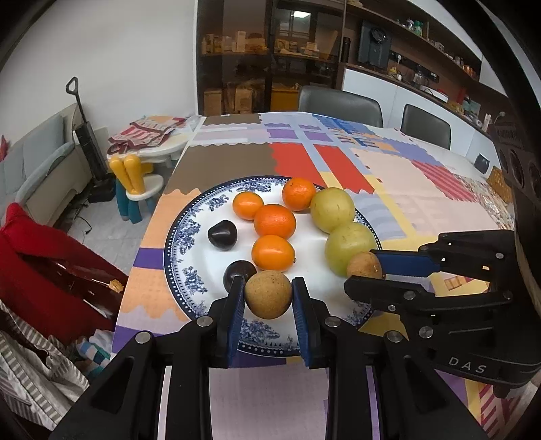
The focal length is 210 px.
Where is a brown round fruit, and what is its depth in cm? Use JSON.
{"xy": [268, 296], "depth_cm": 10.3}
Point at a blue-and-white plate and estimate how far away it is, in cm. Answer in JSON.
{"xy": [174, 239], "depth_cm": 18.8}
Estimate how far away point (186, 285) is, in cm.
15.6
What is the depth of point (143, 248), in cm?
18.7
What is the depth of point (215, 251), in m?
0.194
